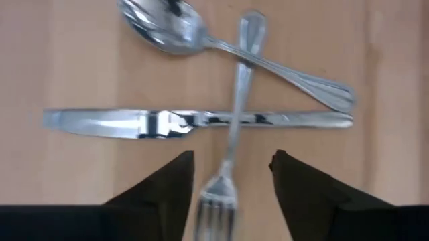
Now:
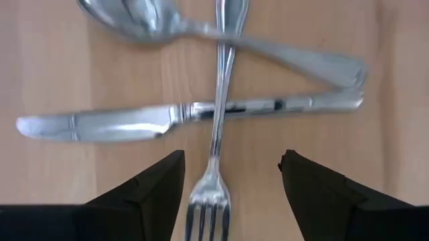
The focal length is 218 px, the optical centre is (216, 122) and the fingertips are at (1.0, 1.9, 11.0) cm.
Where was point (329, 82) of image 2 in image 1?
[327, 103]
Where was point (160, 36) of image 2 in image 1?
[187, 47]
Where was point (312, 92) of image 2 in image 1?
[312, 110]
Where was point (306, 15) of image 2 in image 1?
[312, 45]
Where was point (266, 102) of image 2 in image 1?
[275, 115]
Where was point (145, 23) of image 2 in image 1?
[176, 35]
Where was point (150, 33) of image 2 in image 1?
[178, 44]
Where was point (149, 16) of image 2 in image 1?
[181, 29]
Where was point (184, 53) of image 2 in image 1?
[207, 65]
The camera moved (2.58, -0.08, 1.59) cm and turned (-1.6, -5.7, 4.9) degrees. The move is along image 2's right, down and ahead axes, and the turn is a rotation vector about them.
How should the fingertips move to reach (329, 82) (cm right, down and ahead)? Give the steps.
Same point in image 1: (327, 103)
Lens distortion: small
Without the rotation = (327, 103) rotated by (1.6, 5.7, -4.9) degrees = (354, 85)
Parallax in x = 354 - 329 = 25 px
Pixels from centre = 354 - 216 = 138 px
Depth = (focal length × move right - pixels from centre × move ahead) / parallax = (218 × 2.58 - 138 × 1.59) / 25 = (562.44 - 219.42) / 25 = 343.02 / 25 = 13.7 cm
Right of the camera = (x - centre x) × depth / focal length = (329 - 216) × 13.7 / 218 = 7.1 cm
Down from the camera = (y - centre y) × depth / focal length = (82 - 122) × 13.7 / 218 = -2.5 cm
Offset = (right, down, depth) - fingertips = (7.1, -2.5, 13.7) - (1.0, 1.9, 11.0) = (6.1, -4.4, 2.7) cm
Would the fingertips close on that exact spot? no
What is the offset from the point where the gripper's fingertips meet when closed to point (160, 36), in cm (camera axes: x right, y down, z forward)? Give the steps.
Same point in image 1: (187, 47)
Lens distortion: small
Without the rotation = (187, 47) rotated by (1.6, 5.7, -4.9) degrees = (202, 43)
Parallax in x = 202 - 160 = 42 px
Pixels from centre = 202 - 216 = -14 px
Depth = (focal length × move right - pixels from centre × move ahead) / parallax = (218 × 2.58 - (-14) × 1.59) / 42 = (562.44 - (-22.26)) / 42 = 584.7 / 42 = 13.9 cm
Right of the camera = (x - centre x) × depth / focal length = (160 - 216) × 13.9 / 218 = -3.6 cm
Down from the camera = (y - centre y) × depth / focal length = (36 - 122) × 13.9 / 218 = -5.5 cm
Offset = (right, down, depth) - fingertips = (-3.6, -5.5, 13.9) - (1.0, 1.9, 11.0) = (-4.6, -7.4, 2.9) cm
Would the fingertips close on that exact spot? no
